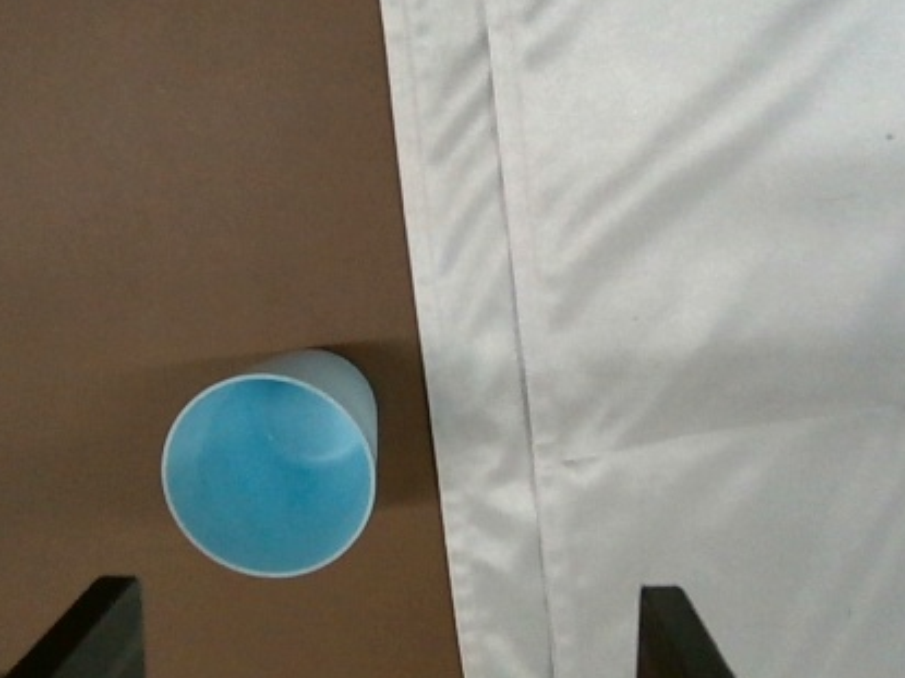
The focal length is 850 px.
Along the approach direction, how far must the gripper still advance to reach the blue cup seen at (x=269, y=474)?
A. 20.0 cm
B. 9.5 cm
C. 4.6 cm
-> A.
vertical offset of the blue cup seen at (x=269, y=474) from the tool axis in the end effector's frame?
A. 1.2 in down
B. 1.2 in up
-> A.
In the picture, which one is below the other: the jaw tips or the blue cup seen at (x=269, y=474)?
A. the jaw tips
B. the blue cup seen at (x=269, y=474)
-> A.
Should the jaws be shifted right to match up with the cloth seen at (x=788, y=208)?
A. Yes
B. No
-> A.
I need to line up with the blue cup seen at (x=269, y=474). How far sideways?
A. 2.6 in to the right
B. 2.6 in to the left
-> B.
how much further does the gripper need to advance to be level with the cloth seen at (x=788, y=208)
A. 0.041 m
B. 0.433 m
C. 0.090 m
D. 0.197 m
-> D.
